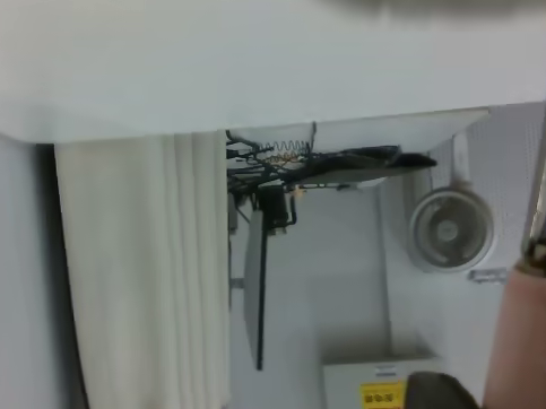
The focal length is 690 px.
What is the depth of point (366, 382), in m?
2.96
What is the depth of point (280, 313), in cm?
303.8
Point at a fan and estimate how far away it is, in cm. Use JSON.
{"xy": [451, 228], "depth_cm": 258.2}
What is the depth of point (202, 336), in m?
0.75
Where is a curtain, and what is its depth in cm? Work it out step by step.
Location: (149, 297)
Edge pixels: (71, 299), (228, 284)
Size in the image = sqrt((228 - 71)^2 + (299 - 284)^2) = 158 px
Physical size ≈ 17.5 cm
Depth = focal length * physical size / size in the image = 690 * 17.5 / 158 = 76.4 cm
